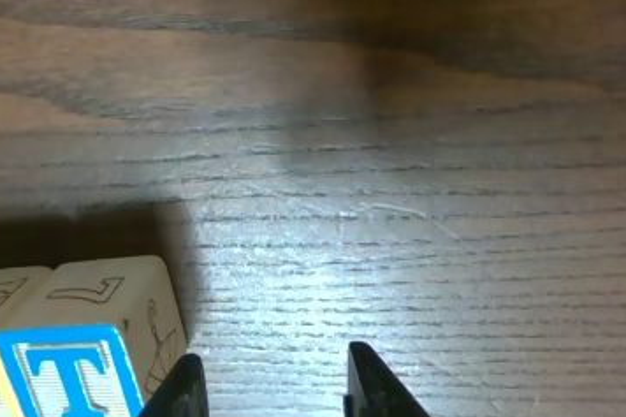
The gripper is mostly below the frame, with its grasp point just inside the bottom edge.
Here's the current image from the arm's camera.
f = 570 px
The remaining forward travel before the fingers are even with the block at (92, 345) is 21 mm.
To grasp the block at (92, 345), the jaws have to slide left.
